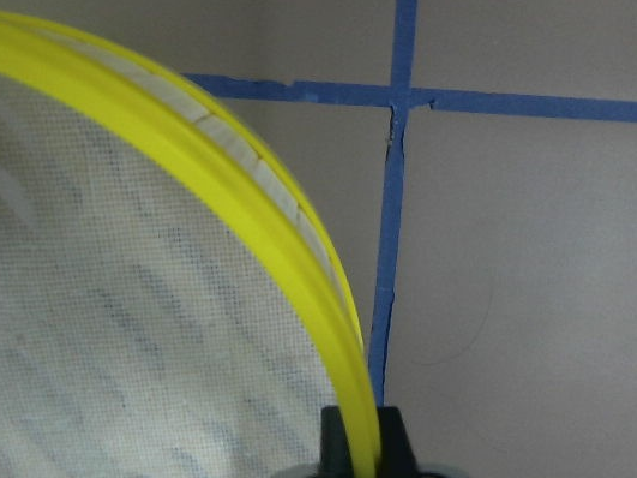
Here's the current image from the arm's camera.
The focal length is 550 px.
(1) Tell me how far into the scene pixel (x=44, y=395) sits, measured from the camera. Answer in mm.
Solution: 179
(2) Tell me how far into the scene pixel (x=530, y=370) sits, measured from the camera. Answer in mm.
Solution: 305
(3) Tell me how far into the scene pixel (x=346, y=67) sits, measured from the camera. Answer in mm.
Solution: 258
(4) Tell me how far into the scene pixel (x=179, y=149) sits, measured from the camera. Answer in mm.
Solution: 104
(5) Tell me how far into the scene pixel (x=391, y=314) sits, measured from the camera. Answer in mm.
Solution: 292
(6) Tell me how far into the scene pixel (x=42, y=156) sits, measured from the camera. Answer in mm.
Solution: 150
